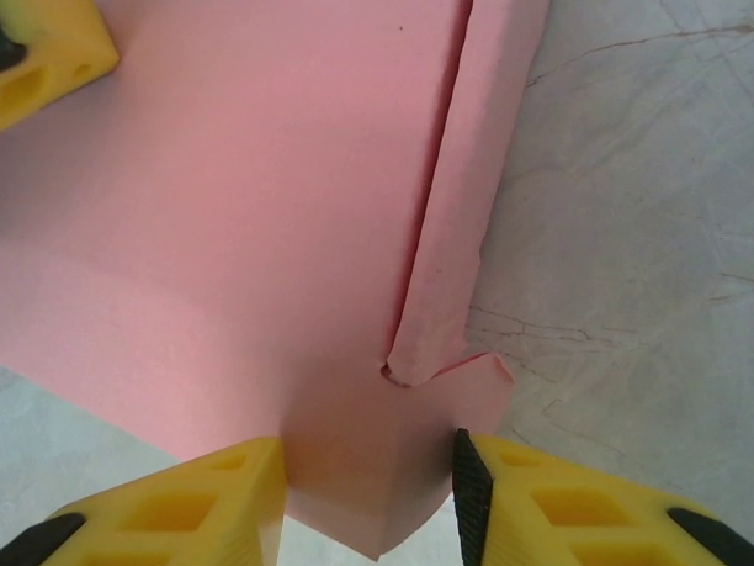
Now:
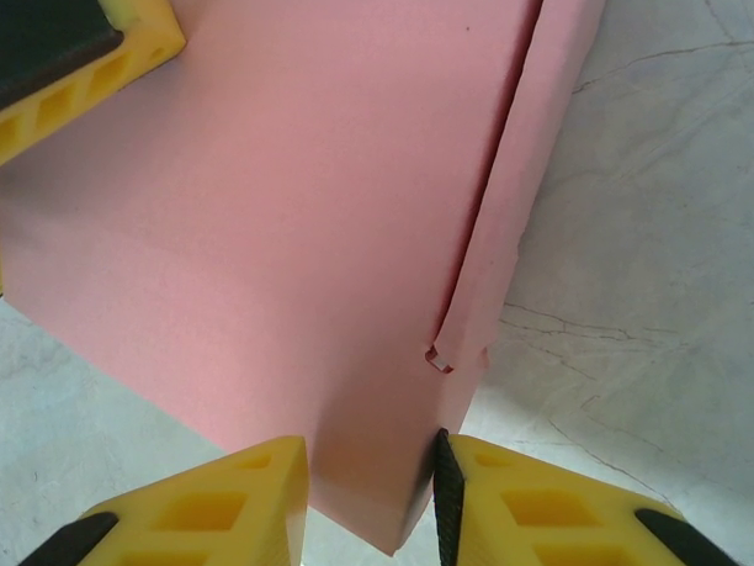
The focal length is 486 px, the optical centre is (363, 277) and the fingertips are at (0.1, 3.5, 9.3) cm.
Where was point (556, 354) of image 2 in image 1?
[515, 357]
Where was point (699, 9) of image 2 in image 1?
out of view
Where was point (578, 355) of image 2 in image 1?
[538, 358]
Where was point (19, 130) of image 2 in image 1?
out of view
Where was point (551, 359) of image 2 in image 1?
[510, 362]
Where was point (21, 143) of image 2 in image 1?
out of view
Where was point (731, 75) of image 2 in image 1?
[682, 66]
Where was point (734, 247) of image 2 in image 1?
[691, 241]
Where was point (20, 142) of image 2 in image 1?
out of view
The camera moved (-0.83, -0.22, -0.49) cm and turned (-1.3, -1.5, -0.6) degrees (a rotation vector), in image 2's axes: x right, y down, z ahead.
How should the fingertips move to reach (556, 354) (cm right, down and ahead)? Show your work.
Same point in image 1: (515, 357)
Lens distortion: small
With the camera's turn undone = (515, 357) rotated by (1.3, 1.5, 0.6) degrees = (528, 348)
Disparity in x = 528 − 556 = -28 px
Pixels from centre = 528 − 363 = 165 px
Depth = (focal length × move right − pixels from centre × move ahead) ÷ disparity = (486 × (-0.83) − 165 × (-0.49)) ÷ (-28) = (-403.38 − (-80.85)) ÷ (-28) = -322.53 ÷ (-28) = 11.5 cm
Right of the camera = (x − centre x) × depth ÷ focal length = (556 − 363) × 11.5 ÷ 486 = 4.6 cm
Down from the camera = (y − centre y) × depth ÷ focal length = (354 − 277) × 11.5 ÷ 486 = 1.8 cm
From the fingertips = (right, down, depth) − fingertips = (4.6, 1.8, 11.5) − (0.1, 3.5, 9.3) = (4.5, -1.7, 2.2) cm
If I closed now, would that point be between the fingertips? no
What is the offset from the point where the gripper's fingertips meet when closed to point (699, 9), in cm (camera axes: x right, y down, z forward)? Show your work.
Same point in image 1: out of view, so can't triangulate
Depth by eye ≈ 9.5 cm
Right of the camera = (x − centre x) × depth ÷ focal length = (699 − 363) × 9.5 ÷ 486 = 6.6 cm
Down from the camera = (y − centre y) × depth ÷ focal length = (9 − 277) × 9.5 ÷ 486 = -5.2 cm
From the fingertips = (right, down, depth) − fingertips = (6.6, -5.2, 9.5) − (0.1, 3.5, 9.3) = (6.5, -8.7, 0.2) cm
If I closed now, would that point be between the fingertips? no
